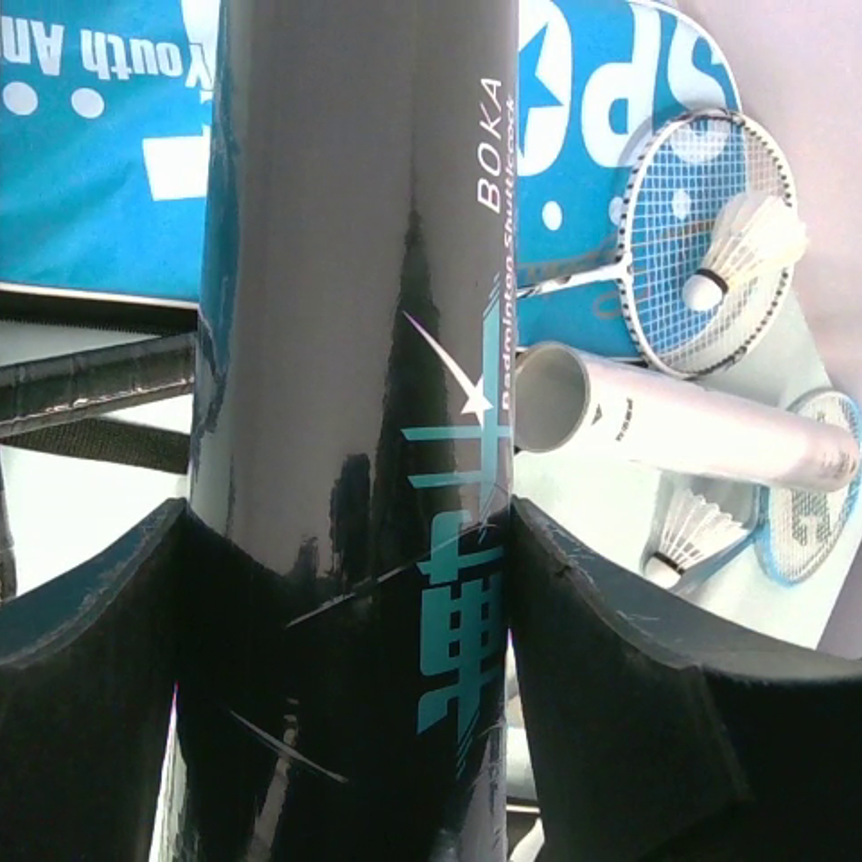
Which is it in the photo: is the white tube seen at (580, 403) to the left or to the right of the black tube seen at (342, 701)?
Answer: right
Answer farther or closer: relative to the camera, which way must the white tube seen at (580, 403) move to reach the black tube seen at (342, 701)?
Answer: closer
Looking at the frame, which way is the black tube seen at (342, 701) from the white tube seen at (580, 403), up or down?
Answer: down
